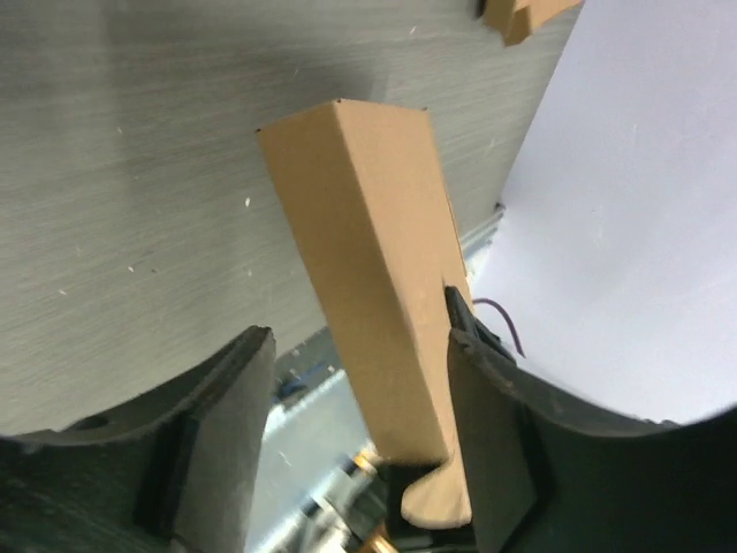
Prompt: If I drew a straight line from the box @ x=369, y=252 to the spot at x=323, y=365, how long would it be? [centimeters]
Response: 39.6

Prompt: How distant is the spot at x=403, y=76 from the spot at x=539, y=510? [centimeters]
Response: 33.4

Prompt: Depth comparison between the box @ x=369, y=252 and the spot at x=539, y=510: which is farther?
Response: box @ x=369, y=252

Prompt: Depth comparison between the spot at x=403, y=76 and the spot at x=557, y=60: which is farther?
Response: spot at x=557, y=60

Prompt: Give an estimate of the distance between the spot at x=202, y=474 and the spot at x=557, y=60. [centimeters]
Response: 66.9

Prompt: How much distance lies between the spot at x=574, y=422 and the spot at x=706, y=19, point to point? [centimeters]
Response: 67.0

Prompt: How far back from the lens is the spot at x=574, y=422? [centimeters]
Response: 6.6

